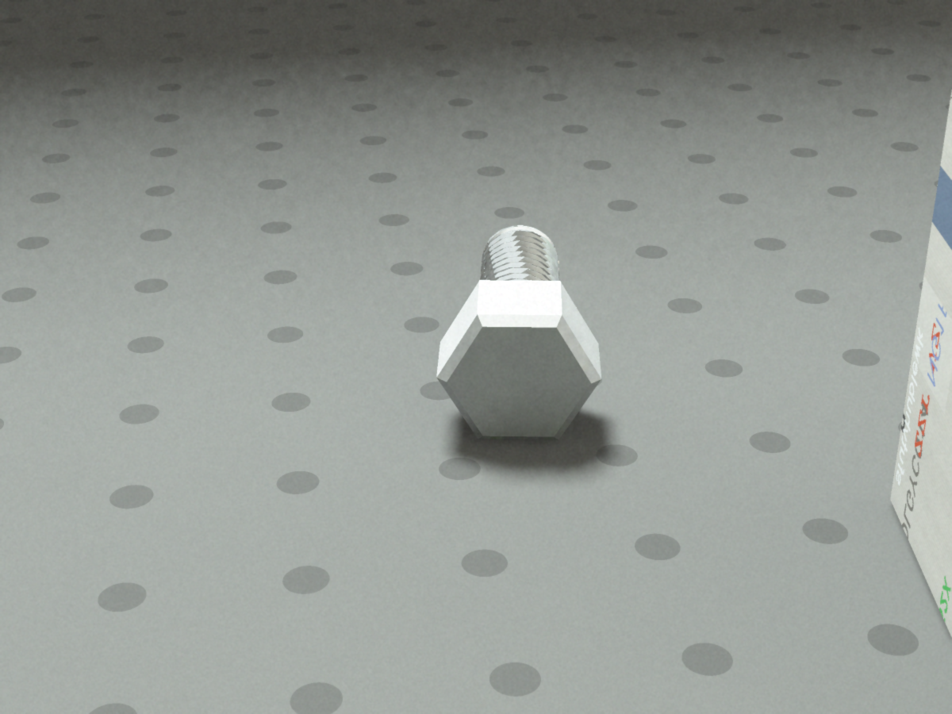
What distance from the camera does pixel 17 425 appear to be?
27.2cm

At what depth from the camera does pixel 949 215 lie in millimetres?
217

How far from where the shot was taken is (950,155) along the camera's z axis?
21.6 centimetres

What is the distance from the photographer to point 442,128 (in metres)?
0.41

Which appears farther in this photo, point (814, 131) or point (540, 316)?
point (814, 131)

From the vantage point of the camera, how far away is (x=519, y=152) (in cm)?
39.6

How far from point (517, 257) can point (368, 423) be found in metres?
0.04

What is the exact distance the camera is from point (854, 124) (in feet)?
1.36

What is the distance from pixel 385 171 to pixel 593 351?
0.14 meters

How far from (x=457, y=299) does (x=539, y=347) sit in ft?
0.21

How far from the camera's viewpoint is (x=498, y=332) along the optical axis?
0.838 feet

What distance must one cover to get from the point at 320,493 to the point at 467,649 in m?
0.05

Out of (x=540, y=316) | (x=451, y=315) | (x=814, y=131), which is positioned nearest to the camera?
(x=540, y=316)

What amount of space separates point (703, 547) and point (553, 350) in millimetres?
43

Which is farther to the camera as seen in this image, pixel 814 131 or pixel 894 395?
pixel 814 131

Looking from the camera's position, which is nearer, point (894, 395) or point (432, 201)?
point (894, 395)

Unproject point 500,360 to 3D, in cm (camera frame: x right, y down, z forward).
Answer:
(0.4, 0.1, 25.8)

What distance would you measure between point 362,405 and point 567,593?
6.7 centimetres

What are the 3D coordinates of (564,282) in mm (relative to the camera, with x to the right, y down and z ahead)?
(19, -16, 325)

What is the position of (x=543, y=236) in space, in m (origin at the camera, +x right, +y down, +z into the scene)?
(0.014, -0.024, 0.302)

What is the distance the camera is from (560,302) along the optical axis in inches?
10.21

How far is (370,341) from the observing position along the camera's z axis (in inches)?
11.85

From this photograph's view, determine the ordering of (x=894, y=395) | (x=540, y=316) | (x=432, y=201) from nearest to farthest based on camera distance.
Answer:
(x=540, y=316)
(x=894, y=395)
(x=432, y=201)
